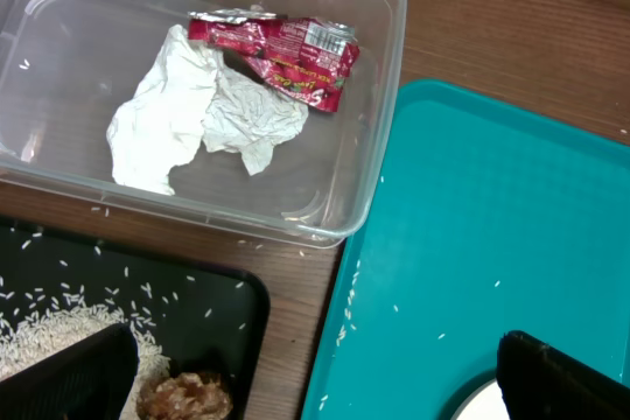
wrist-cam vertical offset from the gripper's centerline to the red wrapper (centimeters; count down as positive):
-5.3
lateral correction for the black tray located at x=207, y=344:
left
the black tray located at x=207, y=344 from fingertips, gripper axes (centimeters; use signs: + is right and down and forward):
(-8.8, 15.7, 15.3)
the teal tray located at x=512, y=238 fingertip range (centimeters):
31.6
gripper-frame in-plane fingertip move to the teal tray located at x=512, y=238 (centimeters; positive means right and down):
(18.2, 10.6)
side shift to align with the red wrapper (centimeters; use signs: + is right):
-1.5
